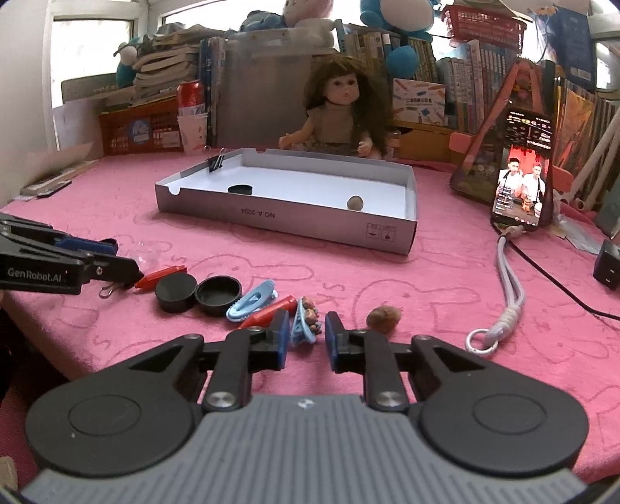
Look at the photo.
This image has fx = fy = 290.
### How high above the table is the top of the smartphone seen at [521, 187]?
About 15.5 cm

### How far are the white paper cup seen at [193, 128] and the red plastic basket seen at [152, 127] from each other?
About 19.4 cm

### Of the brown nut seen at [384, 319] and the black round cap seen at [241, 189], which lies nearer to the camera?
The brown nut

